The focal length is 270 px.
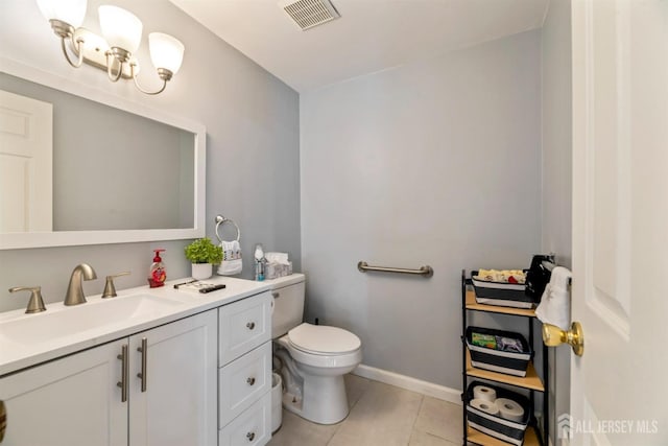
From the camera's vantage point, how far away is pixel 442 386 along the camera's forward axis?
71.5 inches

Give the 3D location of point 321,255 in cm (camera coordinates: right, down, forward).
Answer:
(-10, 27, 223)

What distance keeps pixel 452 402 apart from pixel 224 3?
8.98 feet

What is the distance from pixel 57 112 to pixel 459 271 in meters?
2.15

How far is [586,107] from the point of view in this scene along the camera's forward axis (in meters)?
0.53

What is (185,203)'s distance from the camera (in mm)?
1447

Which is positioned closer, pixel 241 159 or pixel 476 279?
pixel 476 279

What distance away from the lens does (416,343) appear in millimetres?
1891

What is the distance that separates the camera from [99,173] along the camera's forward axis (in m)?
1.13

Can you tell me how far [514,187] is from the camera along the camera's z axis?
1615mm

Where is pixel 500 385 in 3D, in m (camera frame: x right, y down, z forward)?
(1.03, 1.01, 1.65)

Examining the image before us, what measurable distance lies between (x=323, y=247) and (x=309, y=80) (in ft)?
4.42

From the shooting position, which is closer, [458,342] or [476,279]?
[476,279]

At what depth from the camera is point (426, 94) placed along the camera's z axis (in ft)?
6.09

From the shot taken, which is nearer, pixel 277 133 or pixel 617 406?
pixel 617 406

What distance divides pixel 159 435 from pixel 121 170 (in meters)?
1.06

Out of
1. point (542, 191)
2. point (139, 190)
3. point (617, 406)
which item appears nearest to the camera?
point (617, 406)

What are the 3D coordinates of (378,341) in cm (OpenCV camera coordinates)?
(34, 89, 202)

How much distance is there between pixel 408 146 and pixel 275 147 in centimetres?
100

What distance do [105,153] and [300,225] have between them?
1.39 m

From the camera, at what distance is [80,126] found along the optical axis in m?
1.07

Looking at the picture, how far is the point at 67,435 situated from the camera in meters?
0.68

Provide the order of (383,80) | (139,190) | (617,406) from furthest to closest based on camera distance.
(383,80) → (139,190) → (617,406)
